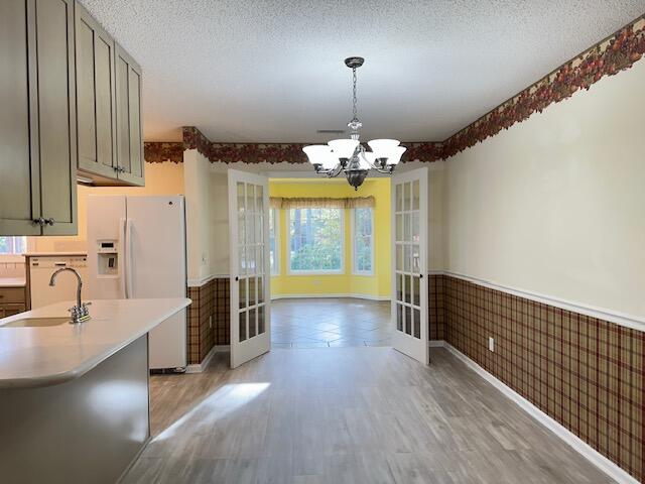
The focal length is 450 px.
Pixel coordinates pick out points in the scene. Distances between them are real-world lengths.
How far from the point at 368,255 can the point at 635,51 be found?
22.8 feet

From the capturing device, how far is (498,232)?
12.4ft

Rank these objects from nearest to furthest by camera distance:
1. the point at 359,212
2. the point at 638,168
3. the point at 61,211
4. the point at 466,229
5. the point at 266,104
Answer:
the point at 61,211
the point at 638,168
the point at 266,104
the point at 466,229
the point at 359,212

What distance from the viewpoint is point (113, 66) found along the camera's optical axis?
2355mm

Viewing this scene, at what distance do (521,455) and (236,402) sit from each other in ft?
6.85

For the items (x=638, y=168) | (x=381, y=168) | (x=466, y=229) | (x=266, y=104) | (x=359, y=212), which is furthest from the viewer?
(x=359, y=212)

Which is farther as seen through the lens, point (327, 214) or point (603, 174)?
point (327, 214)

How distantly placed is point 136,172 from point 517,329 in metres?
2.94

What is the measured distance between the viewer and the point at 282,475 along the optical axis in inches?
98.9

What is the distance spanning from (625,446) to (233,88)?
3207 millimetres

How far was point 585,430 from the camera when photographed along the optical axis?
2.69 m

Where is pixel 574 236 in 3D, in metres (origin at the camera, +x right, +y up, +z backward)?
(1.56, 0.03, -2.76)

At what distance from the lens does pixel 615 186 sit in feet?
7.86

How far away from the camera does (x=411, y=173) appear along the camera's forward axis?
4.68 meters

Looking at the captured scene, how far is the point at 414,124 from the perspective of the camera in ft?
14.3

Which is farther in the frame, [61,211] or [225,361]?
[225,361]

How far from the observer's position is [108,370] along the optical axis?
7.78ft

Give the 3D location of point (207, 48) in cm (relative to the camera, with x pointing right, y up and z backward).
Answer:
(-64, 107, -249)

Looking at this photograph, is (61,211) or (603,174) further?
(603,174)

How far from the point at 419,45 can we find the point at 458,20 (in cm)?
32

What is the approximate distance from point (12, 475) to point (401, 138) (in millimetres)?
4432

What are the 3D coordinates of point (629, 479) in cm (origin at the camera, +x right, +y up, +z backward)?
(159, -123, -232)

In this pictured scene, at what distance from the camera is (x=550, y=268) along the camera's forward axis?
302cm
